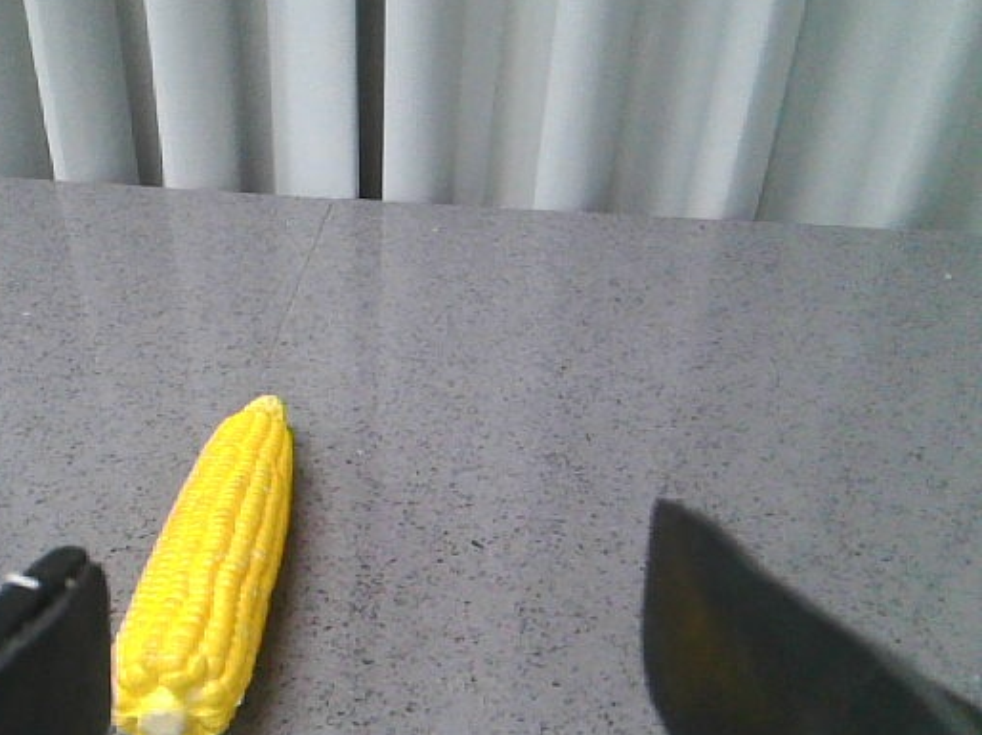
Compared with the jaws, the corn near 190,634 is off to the left.
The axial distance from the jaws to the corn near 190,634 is 15.6 cm.
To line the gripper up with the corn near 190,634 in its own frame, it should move 6.1 cm left and 12.3 cm down.
